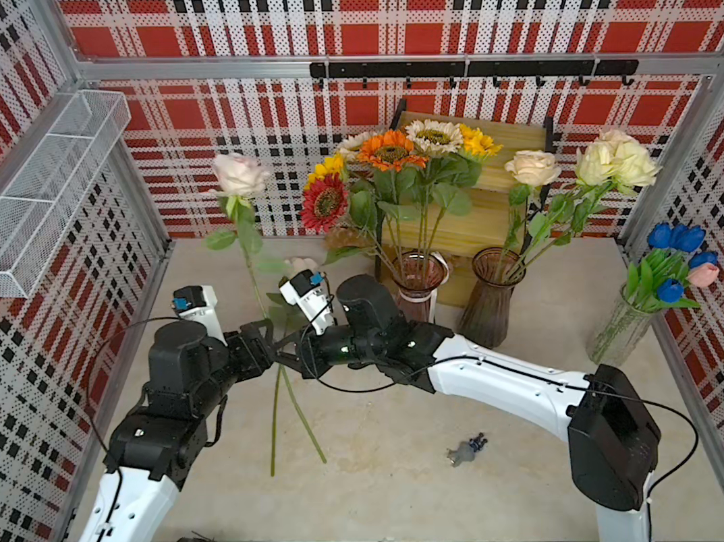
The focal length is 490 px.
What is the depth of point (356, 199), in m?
0.710
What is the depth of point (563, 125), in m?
1.046
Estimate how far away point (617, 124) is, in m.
1.045
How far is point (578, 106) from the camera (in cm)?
101.4
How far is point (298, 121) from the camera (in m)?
1.035
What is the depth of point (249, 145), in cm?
108.5
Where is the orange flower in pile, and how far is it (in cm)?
(388, 153), 75.2 cm
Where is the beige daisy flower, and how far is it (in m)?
(440, 141), 0.749 m
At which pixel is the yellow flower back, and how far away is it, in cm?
(335, 162), 75.4 cm
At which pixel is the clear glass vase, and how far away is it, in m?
(630, 325), 0.897 m
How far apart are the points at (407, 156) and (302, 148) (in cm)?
42.9
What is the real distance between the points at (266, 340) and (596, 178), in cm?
53.2
